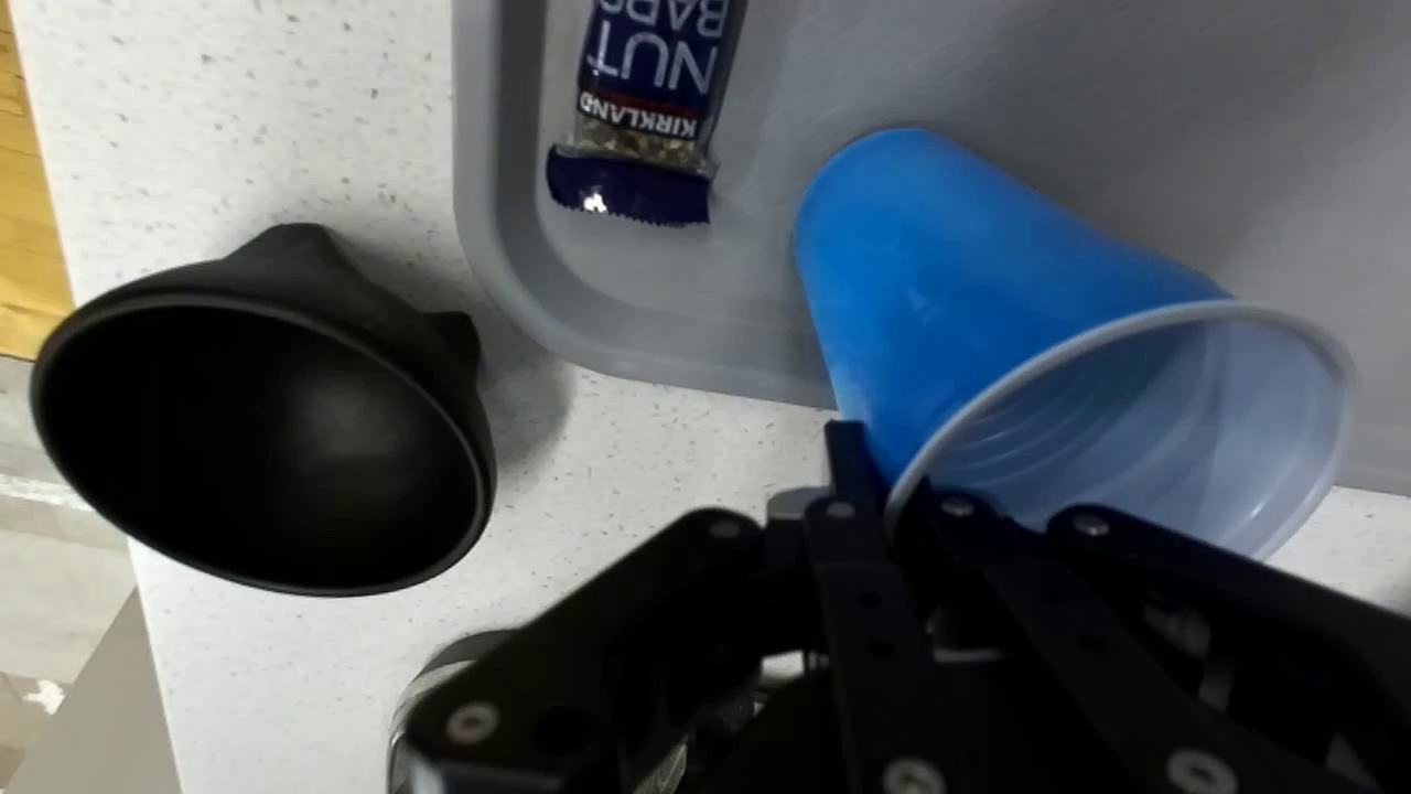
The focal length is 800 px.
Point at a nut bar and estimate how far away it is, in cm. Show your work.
Pixel: (650, 100)
Edge pixels: (577, 91), (718, 116)
Span in the image = √((718 - 577)² + (116 - 91)²) = 143 px
Real span ≈ 3.6 cm
Distance = focal length · real span / span in the image = 800 · 3.6 / 143 = 20.1 cm
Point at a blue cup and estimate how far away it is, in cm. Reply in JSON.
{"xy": [969, 275], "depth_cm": 14.9}
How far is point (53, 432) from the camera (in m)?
0.22
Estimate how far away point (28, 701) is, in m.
2.02
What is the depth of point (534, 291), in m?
0.24
